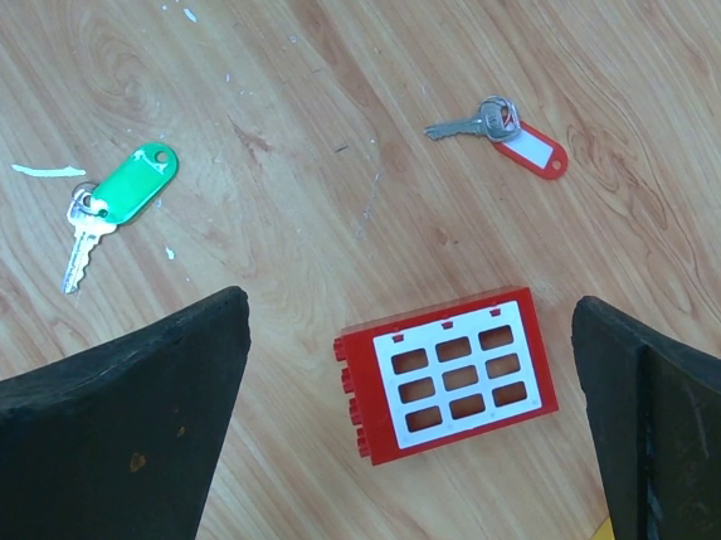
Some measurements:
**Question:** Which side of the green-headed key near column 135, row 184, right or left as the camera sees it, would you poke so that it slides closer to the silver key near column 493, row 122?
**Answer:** left

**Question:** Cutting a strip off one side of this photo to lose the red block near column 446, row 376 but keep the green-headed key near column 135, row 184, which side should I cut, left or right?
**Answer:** right

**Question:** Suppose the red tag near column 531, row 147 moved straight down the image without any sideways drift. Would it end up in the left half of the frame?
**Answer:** no

